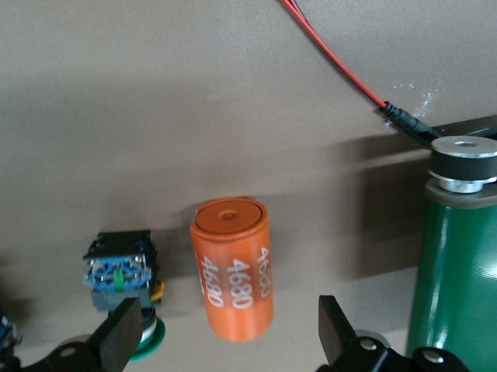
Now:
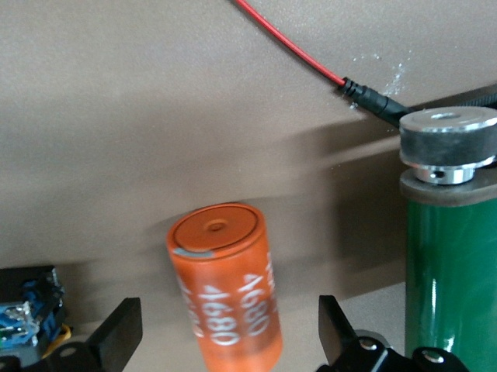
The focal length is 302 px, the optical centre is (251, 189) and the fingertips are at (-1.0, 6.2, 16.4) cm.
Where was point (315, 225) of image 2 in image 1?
[345, 215]
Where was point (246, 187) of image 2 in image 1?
[285, 182]
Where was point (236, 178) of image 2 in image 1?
[276, 175]
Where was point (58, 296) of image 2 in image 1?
[155, 254]
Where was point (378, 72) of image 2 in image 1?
[411, 98]
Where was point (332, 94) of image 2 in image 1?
[374, 113]
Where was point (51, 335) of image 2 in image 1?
[153, 284]
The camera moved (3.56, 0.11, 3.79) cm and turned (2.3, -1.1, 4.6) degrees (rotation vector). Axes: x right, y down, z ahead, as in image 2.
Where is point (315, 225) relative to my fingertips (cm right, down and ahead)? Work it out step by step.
Same point in image 1: (345, 215)
Lens distortion: small
Corrected for the turn = (345, 215) rotated by (-2.3, 1.1, -4.6) degrees = (354, 220)
Shift in x = 354 - 315 = 39 px
Pixels from centre = 354 - 251 = 103 px
Depth = (focal length * move right - pixels from centre * move ahead) / shift = (302 * 3.56 - 103 * 3.79) / 39 = (1075.12 - 390.37) / 39 = 684.75 / 39 = 17.6 cm
Right of the camera = (x - centre x) * depth / focal length = (315 - 251) * 17.6 / 302 = 3.7 cm
Down from the camera = (y - centre y) * depth / focal length = (225 - 189) * 17.6 / 302 = 2.1 cm
From the fingertips = (right, down, depth) - fingertips = (3.7, 2.1, 17.6) - (-1.0, 6.2, 16.4) = (4.7, -4.1, 1.2) cm
If I closed now, would that point be between the fingertips? no
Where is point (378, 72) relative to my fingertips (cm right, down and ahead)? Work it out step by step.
Same point in image 1: (411, 98)
Lens distortion: small
Corrected for the turn = (411, 98) rotated by (-2.3, 1.1, -4.6) degrees = (409, 98)
Shift in x = 409 - 378 = 31 px
Pixels from centre = 409 - 251 = 158 px
Depth = (focal length * move right - pixels from centre * move ahead) / shift = (302 * 3.56 - 158 * 3.79) / 31 = (1075.12 - 598.82) / 31 = 476.3 / 31 = 15.4 cm
Right of the camera = (x - centre x) * depth / focal length = (378 - 251) * 15.4 / 302 = 6.5 cm
Down from the camera = (y - centre y) * depth / focal length = (72 - 189) * 15.4 / 302 = -6.0 cm
From the fingertips = (right, down, depth) - fingertips = (6.5, -6.0, 15.4) - (-1.0, 6.2, 16.4) = (7.5, -12.2, -1.0) cm
If I closed now, would that point be between the fingertips? no
